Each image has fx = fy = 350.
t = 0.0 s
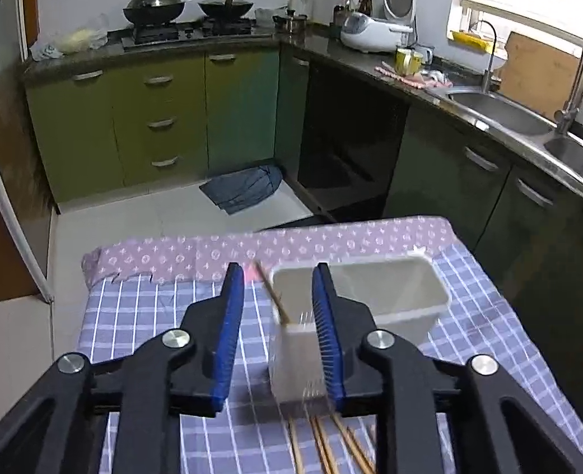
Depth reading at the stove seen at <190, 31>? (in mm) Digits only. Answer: 1509
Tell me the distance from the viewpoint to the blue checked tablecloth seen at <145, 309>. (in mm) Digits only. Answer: 412
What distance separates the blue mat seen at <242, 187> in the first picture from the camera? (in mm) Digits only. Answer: 1885
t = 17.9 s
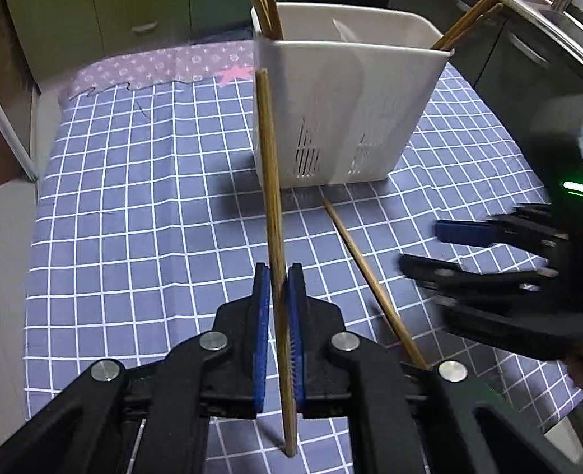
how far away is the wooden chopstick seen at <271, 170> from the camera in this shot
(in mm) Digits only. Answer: 129
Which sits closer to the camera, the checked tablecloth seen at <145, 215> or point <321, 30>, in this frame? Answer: point <321, 30>
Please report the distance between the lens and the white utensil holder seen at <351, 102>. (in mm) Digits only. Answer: 234
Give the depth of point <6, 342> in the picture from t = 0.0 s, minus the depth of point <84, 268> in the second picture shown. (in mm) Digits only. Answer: 705
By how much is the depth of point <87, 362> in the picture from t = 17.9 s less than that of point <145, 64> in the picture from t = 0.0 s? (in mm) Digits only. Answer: 1083
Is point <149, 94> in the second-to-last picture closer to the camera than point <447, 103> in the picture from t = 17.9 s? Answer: no
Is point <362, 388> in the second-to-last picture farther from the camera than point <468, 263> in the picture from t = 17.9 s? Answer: no
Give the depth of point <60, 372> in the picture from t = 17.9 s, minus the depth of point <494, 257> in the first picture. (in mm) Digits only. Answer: -659
